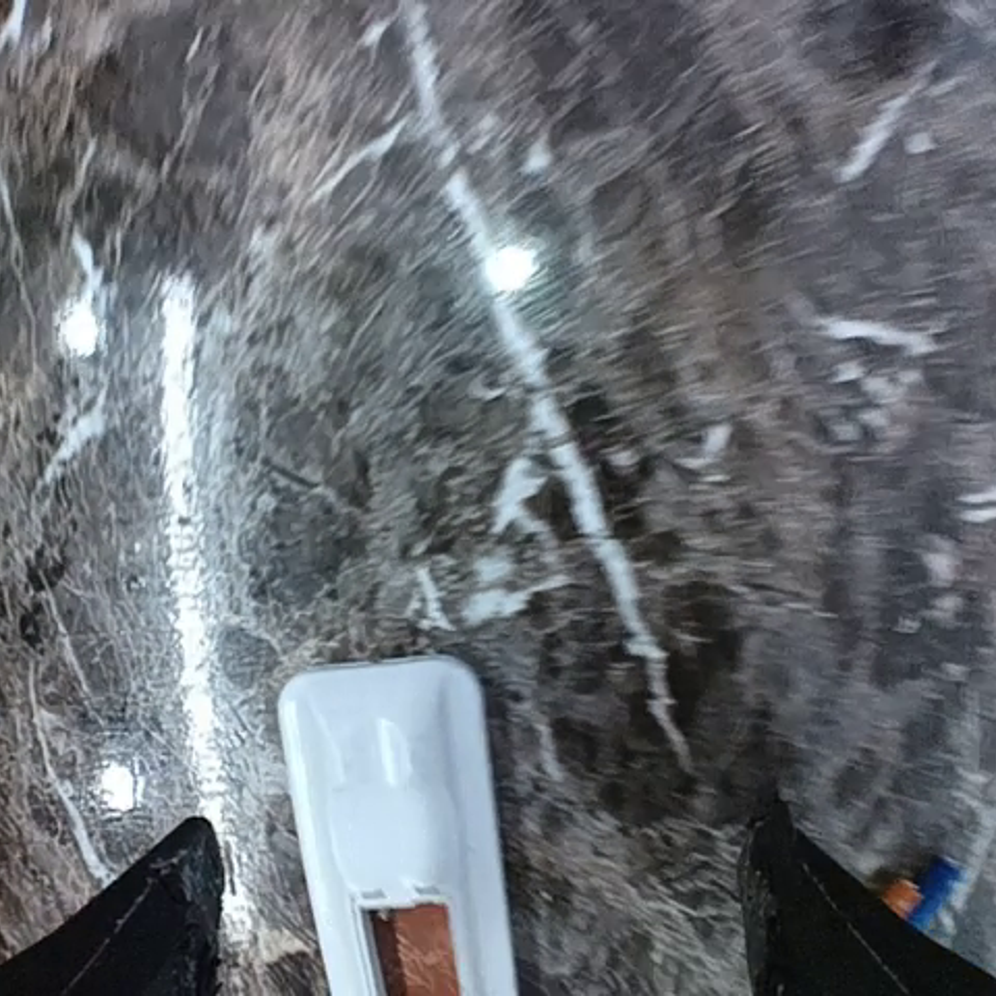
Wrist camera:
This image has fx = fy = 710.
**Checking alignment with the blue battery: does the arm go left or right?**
Right, no doubt.

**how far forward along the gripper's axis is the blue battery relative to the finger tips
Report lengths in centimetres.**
About 3.7 cm.

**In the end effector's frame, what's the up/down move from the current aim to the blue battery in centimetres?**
Jog 9.1 cm down.

